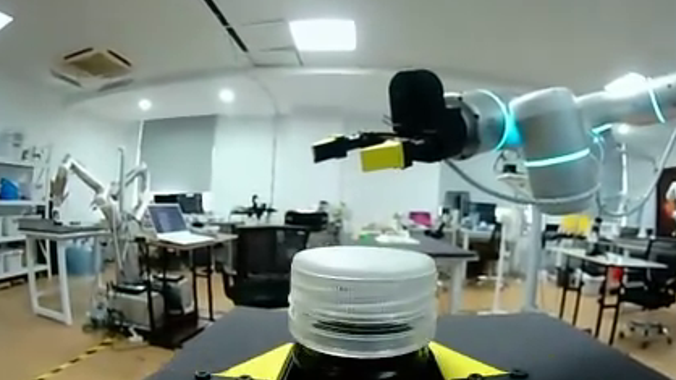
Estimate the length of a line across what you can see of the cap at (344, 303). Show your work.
Physical span ≈ 4.2 cm
Edge pixels: (288, 303), (435, 303)
Apparent span = 435 − 288 = 147 px
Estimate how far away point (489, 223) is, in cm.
426.3
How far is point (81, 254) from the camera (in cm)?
301.7
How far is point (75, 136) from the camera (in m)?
3.182
